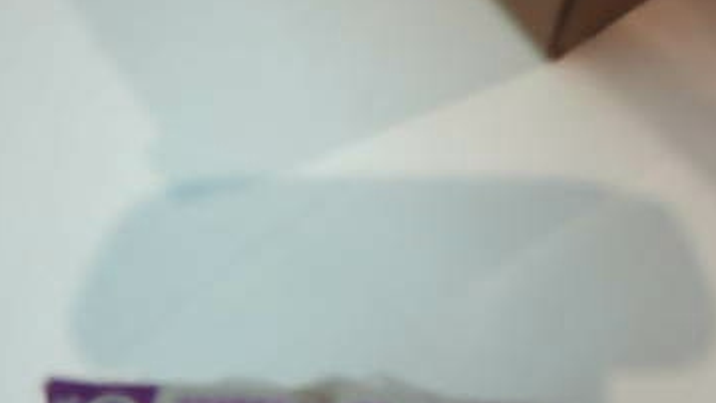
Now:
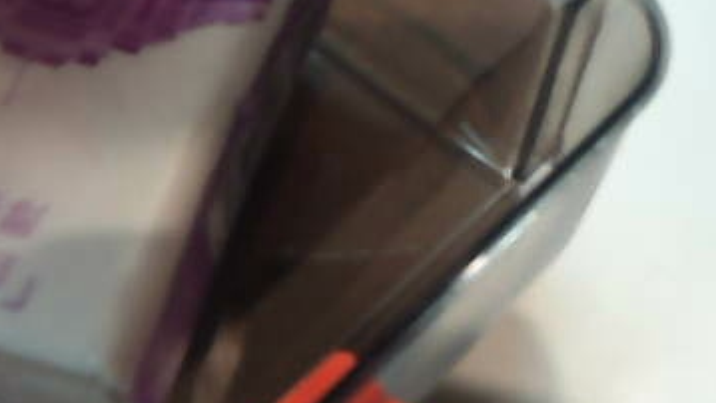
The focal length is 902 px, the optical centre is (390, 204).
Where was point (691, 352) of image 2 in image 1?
out of view
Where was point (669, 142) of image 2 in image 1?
out of view
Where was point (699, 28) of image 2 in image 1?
out of view
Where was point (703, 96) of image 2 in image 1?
out of view
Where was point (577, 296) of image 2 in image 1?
out of view
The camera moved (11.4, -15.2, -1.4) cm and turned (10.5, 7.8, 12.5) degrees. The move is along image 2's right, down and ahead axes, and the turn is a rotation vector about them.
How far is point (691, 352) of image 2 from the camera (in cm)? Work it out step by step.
Match in image 1: out of view, so can't triangulate
Depth by eye ≈ 23.5 cm
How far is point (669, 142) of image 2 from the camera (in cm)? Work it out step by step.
Match in image 1: out of view, so can't triangulate
Depth by eye ≈ 27.1 cm
